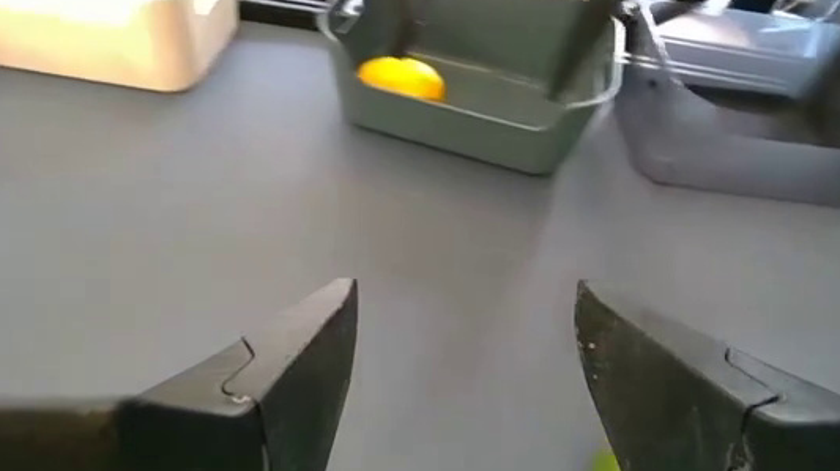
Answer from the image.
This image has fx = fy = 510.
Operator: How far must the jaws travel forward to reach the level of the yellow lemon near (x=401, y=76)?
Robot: 28.5 cm.
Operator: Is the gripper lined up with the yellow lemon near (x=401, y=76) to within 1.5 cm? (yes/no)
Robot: No.
